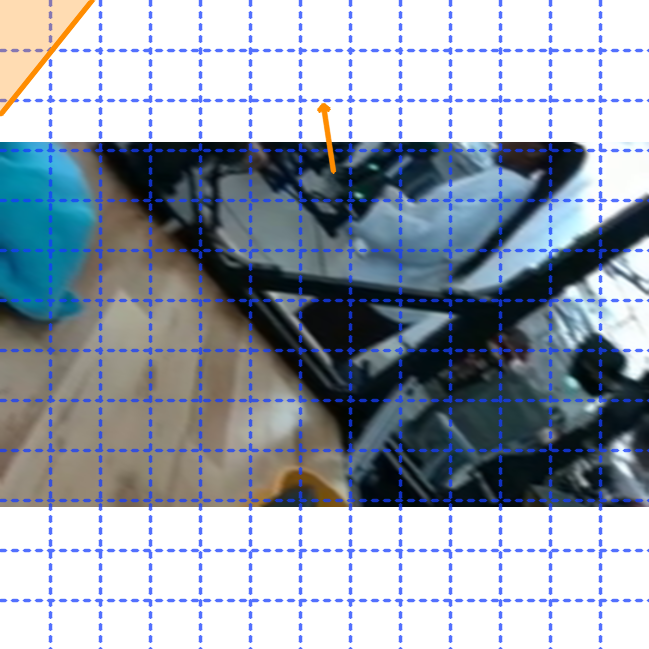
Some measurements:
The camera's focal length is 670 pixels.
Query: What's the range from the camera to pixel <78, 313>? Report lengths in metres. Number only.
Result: 0.434
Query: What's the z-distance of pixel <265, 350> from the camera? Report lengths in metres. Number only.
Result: 0.773
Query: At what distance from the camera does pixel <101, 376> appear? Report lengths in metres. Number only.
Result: 0.438
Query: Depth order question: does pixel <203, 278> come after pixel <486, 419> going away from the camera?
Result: no
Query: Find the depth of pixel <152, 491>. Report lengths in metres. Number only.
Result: 0.404
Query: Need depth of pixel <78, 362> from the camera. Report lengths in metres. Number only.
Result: 0.425
